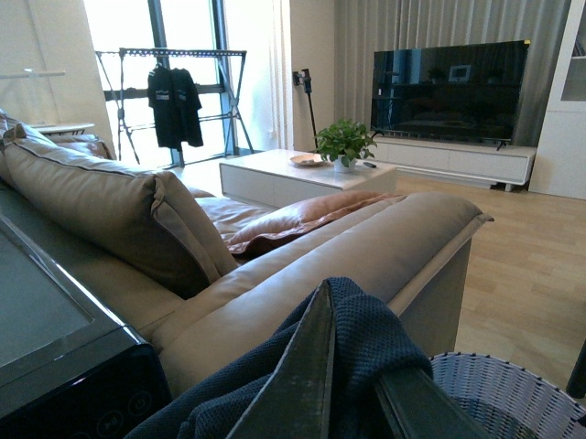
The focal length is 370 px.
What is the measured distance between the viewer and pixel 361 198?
1.211 metres

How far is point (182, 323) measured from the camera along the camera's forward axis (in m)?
0.526

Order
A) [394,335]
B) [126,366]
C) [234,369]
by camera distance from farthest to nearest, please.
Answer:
[126,366] → [234,369] → [394,335]

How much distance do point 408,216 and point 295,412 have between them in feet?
2.870

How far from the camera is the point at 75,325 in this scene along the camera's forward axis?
0.329 meters

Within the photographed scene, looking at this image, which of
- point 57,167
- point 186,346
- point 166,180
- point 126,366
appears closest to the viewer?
point 126,366

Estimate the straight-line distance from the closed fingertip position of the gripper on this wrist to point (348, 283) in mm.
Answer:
9

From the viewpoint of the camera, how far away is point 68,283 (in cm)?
39.9

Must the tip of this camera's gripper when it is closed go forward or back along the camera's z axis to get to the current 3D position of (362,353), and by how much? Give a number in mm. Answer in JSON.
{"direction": "back", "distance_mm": 31}

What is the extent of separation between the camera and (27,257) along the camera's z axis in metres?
0.463

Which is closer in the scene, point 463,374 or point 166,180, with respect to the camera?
point 166,180

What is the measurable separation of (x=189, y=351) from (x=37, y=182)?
0.673m

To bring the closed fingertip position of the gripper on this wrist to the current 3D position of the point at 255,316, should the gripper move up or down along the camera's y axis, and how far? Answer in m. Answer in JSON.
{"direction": "down", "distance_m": 0.113}

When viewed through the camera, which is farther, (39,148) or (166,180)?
(39,148)

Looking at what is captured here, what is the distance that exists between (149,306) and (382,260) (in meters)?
0.426

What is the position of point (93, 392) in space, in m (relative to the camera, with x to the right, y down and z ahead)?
(-0.150, 0.127, 0.272)

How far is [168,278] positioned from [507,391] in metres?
0.817

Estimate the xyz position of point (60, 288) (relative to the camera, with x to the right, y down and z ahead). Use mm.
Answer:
(-251, 69, 392)

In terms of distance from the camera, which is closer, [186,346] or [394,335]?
[394,335]

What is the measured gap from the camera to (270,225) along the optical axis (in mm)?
1144

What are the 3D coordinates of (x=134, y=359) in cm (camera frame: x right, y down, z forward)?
(-12.9, 11.0, 29.5)

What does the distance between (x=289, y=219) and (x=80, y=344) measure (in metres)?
0.822

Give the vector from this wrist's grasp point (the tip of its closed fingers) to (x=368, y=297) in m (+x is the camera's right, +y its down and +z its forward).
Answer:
(0.007, -0.001, -0.016)

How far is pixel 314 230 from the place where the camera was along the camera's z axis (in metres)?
0.921

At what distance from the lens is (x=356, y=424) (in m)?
0.070

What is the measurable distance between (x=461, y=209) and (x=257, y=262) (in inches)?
25.22

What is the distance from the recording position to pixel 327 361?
6.7 cm
